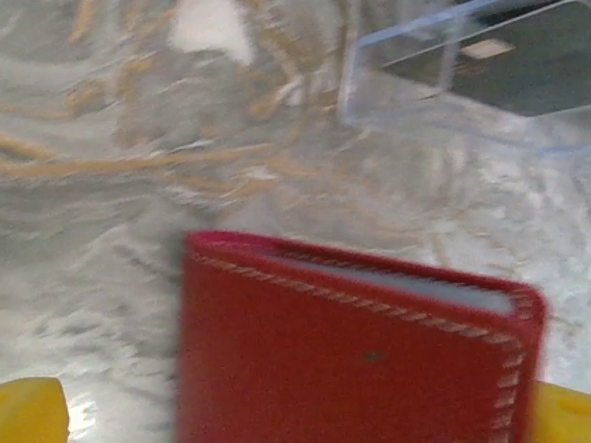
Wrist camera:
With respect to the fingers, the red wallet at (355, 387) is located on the right.
